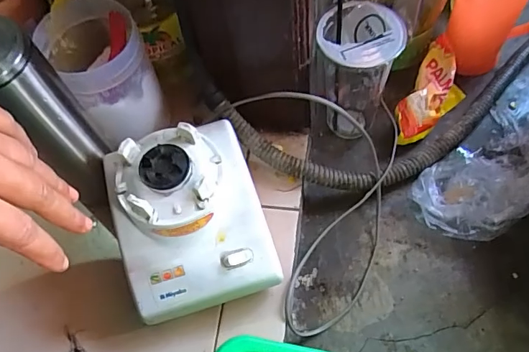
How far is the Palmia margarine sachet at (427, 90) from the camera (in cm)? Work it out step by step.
Edge pixels: (451, 49), (399, 145)
Actual size ≈ 13.7 cm
Size in the image = √((451 − 399)² + (145 − 49)²) = 109 px
Focal length ≈ 440 px
Depth = focal length × actual size / size in the image = 440 × 13.7 / 109 = 55.3 cm
